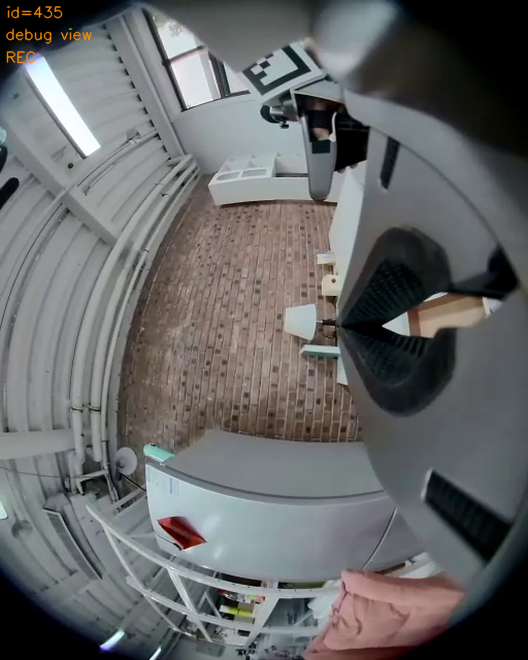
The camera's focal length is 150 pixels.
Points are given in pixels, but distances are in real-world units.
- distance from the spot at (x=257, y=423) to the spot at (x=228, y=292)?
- 92.6 centimetres
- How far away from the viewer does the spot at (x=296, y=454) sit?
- 61.2 centimetres
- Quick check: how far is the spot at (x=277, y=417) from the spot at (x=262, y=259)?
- 114.7 centimetres
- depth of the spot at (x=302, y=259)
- 115.2 centimetres
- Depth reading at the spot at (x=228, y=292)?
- 114.2 centimetres
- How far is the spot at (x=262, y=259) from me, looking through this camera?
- 119.4 centimetres
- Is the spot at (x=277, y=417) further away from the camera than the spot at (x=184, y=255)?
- No
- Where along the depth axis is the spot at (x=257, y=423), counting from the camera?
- 87.3 centimetres
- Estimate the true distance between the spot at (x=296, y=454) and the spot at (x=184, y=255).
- 174.1 centimetres
